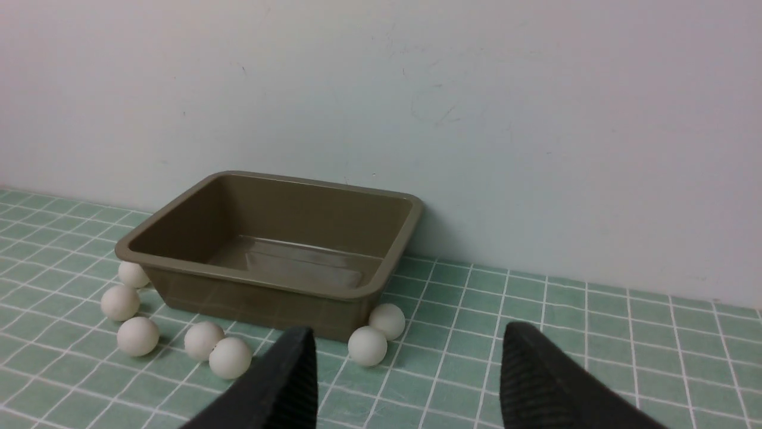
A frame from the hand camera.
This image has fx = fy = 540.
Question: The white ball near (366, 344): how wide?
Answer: 41 mm

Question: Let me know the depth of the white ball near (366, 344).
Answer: 554 mm

